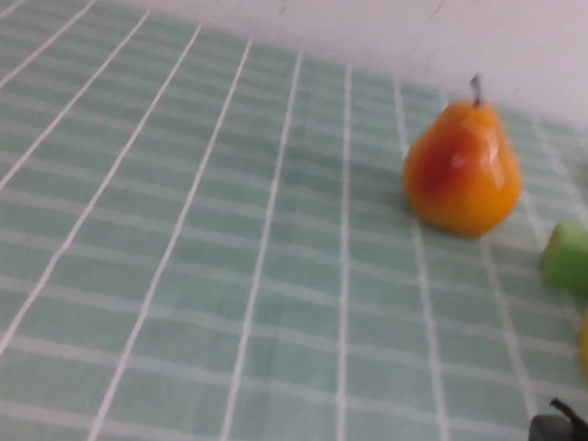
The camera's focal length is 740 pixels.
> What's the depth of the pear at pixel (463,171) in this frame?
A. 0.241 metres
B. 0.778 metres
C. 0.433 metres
C
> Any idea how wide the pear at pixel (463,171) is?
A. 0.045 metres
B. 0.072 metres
B
